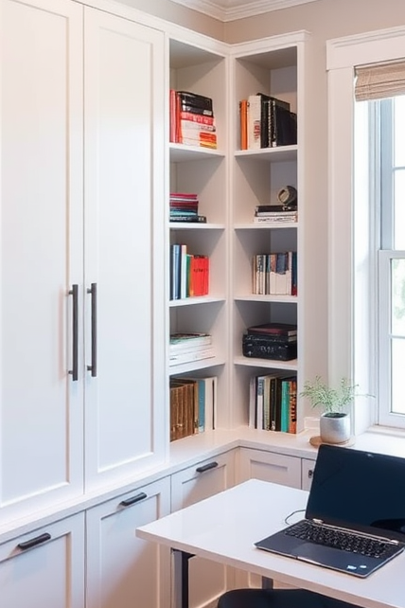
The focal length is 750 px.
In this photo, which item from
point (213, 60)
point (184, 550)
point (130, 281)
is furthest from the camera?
point (213, 60)

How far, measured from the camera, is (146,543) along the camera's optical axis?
295 cm

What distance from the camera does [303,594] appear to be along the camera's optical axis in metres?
2.44

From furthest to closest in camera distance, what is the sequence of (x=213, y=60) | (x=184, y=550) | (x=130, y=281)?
(x=213, y=60)
(x=130, y=281)
(x=184, y=550)

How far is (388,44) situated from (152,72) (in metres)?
0.98

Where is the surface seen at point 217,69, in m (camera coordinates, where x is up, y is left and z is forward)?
(1.08, -0.07, 3.43)

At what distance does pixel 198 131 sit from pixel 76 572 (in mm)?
1863

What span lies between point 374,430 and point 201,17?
2.00 meters

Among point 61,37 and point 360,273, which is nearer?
point 61,37

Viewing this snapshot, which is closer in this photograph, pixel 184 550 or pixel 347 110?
pixel 184 550

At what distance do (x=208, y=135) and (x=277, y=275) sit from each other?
2.30 feet

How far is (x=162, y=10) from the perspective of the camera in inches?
124

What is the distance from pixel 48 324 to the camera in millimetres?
2546

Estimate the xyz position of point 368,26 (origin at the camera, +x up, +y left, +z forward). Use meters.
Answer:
(1.17, -0.70, 3.13)

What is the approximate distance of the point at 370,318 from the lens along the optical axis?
3312 millimetres

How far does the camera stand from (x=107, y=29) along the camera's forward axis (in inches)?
107

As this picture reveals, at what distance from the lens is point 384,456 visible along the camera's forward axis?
234cm

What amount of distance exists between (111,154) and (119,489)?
122 centimetres

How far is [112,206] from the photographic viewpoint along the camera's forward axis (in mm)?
2773

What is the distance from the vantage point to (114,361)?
9.22 ft

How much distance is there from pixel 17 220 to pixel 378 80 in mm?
1623

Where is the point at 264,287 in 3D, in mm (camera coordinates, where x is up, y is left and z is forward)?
(80, -288, 3486)

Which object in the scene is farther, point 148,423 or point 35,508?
point 148,423
